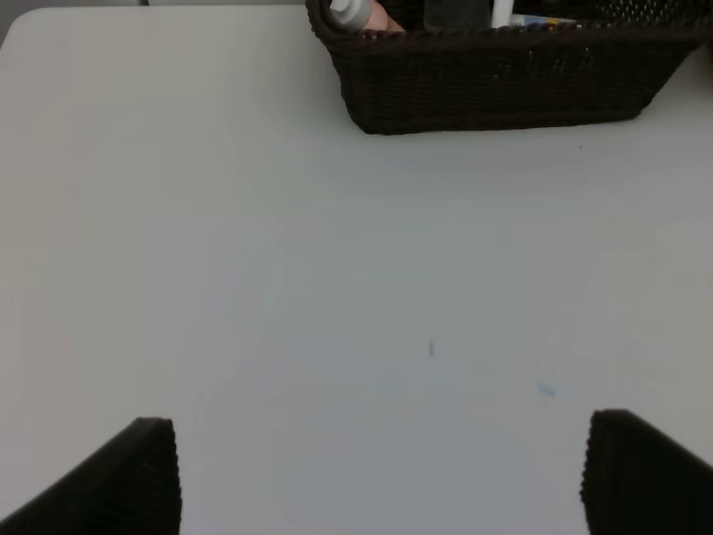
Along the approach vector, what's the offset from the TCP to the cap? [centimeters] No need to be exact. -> 35 centimetres
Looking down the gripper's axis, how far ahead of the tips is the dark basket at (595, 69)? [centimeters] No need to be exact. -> 37 centimetres
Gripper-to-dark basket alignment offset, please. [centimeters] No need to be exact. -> Right by 15 centimetres, up by 2 centimetres
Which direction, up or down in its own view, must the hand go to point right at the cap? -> Up
